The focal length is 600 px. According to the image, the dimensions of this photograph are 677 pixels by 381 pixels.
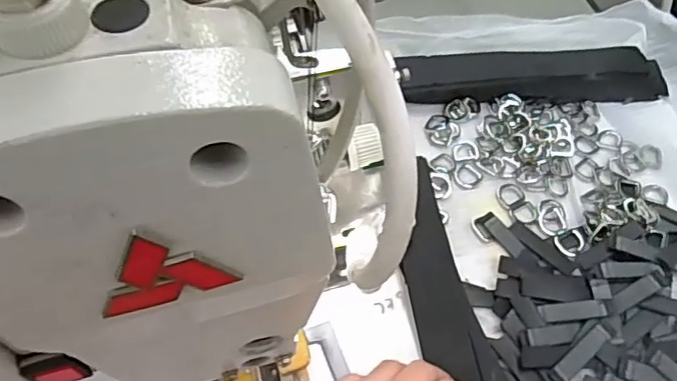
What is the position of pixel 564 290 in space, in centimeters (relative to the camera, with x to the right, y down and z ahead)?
(14.4, 6.4, 36.8)

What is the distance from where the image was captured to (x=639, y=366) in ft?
1.10

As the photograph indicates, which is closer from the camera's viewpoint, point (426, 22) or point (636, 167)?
point (636, 167)

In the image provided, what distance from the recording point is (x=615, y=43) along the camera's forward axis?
18.71 inches

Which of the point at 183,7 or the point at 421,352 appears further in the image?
the point at 421,352

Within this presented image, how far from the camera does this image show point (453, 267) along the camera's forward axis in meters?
0.38

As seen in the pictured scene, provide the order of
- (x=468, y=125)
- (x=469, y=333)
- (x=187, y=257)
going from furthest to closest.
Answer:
(x=468, y=125)
(x=469, y=333)
(x=187, y=257)

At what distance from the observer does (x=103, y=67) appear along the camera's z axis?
0.14 metres

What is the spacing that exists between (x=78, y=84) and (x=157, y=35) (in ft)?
0.07

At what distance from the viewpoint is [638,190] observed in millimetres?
414

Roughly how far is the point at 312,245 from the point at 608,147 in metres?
0.33

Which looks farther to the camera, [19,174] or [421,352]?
[421,352]

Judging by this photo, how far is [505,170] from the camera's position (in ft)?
1.40

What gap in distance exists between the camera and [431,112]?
458 mm

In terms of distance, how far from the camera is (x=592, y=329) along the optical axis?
0.35 meters

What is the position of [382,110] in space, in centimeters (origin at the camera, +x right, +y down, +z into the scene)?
(1.1, -2.0, 14.9)

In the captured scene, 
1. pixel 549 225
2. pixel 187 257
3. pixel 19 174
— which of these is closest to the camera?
pixel 19 174

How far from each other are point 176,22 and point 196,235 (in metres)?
0.05

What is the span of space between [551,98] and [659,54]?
102 millimetres

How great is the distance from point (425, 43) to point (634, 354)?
0.926 ft

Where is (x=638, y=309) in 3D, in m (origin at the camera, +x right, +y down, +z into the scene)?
(0.188, 0.075, 0.356)

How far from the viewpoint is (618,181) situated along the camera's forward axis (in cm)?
41.9

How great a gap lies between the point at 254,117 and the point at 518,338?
0.882ft
